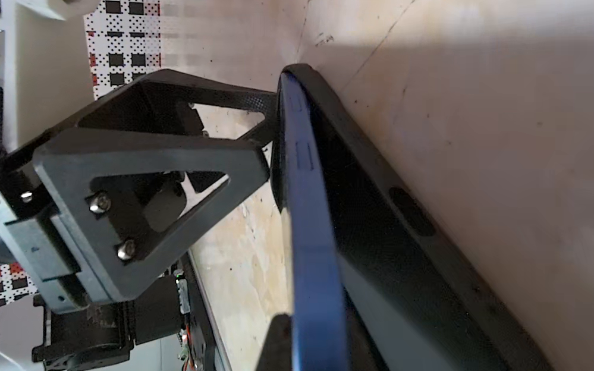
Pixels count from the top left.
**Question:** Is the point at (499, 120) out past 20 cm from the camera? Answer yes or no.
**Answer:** No

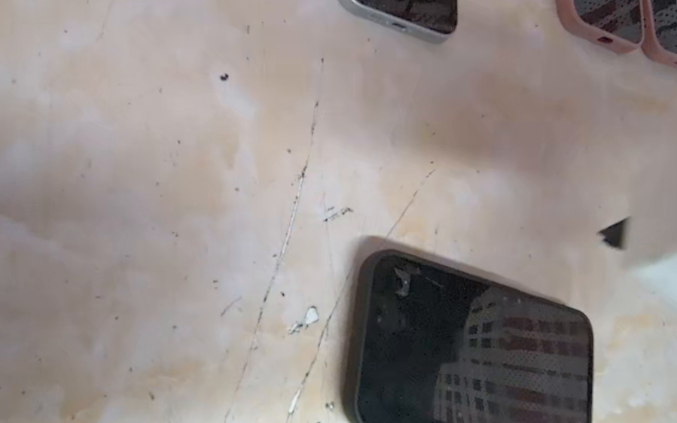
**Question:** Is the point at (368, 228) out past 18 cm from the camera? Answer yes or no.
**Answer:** Yes

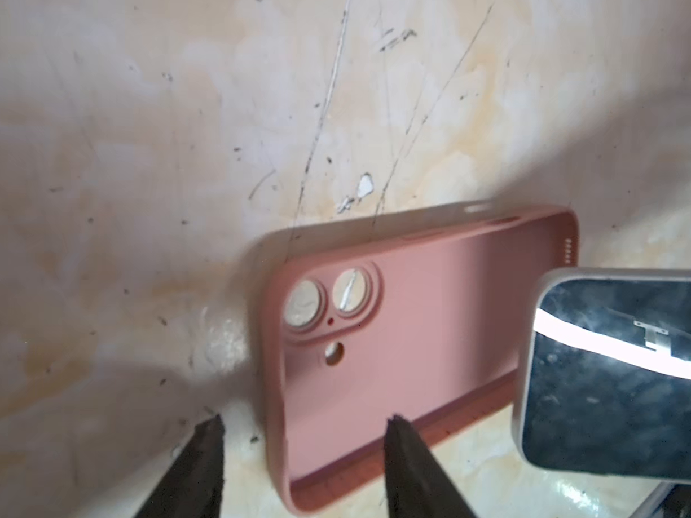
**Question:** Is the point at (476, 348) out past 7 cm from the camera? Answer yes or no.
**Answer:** Yes

